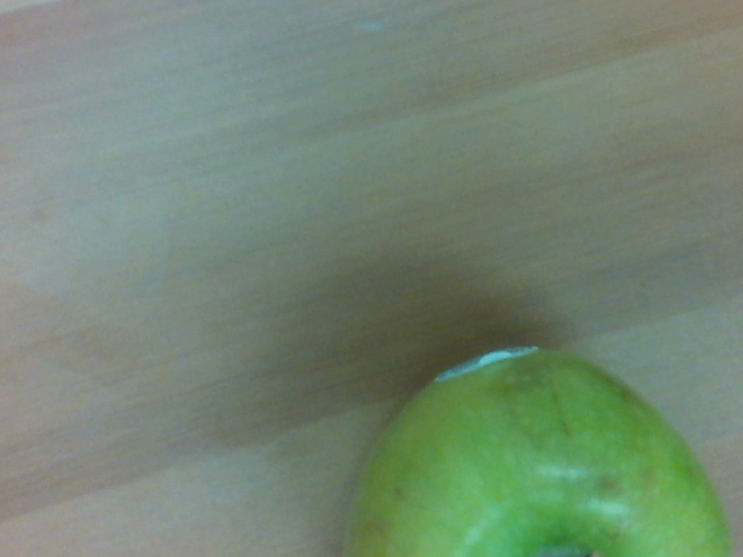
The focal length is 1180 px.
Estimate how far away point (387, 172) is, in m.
0.250
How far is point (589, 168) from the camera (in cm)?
25.4
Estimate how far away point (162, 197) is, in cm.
24.6
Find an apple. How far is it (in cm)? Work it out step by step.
Location: (535, 515)
Edge pixels: (353, 504), (718, 504)
Apparent span = 718 − 353 = 365 px
Real span ≈ 6.2 cm
Depth = focal length × real span / apparent span = 1180 × 6.2 / 365 = 20.0 cm
